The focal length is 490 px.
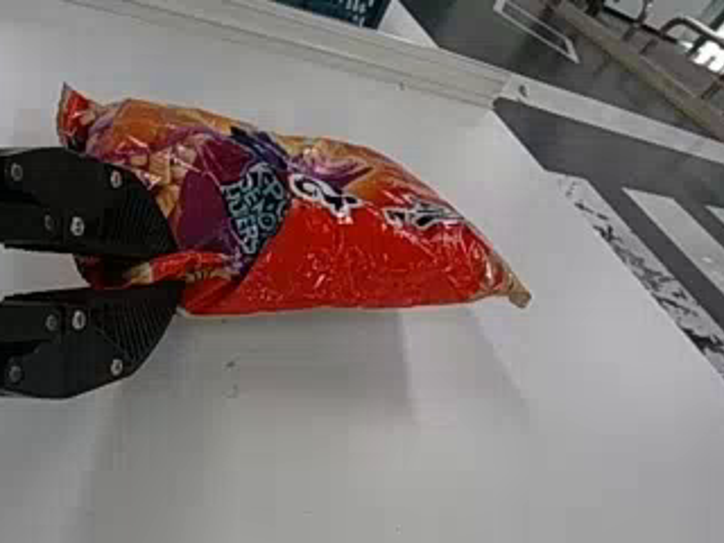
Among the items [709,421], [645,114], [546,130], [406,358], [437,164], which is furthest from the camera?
[645,114]

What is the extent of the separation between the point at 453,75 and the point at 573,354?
370mm

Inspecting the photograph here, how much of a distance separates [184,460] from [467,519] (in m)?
0.13

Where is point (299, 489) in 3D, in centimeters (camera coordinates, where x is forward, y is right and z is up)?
(20.2, -2.6, -9.0)

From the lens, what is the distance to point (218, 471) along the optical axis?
0.19m

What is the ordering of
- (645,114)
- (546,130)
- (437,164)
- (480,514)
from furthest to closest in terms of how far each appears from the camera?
(645,114) → (546,130) → (437,164) → (480,514)

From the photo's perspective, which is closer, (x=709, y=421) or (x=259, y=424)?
(x=259, y=424)

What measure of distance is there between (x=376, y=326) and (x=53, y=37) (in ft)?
1.05

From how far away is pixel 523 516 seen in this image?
0.792 feet

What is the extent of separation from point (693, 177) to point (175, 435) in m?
4.97

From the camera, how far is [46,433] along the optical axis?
0.17 m

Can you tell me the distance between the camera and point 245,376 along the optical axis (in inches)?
8.89

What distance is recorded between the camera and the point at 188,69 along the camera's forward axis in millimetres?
392

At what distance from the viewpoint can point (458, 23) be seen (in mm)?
4530

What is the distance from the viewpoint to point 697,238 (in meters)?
3.15

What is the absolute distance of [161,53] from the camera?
15.36 inches

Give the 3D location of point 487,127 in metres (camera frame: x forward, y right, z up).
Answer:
(0.583, 0.145, 0.168)

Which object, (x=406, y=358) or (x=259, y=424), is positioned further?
(x=406, y=358)

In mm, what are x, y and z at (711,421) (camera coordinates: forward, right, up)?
(360, 244, -106)

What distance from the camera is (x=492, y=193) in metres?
0.47

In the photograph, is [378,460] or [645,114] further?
[645,114]

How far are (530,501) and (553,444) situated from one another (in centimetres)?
4.3

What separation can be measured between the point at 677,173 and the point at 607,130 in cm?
64.5
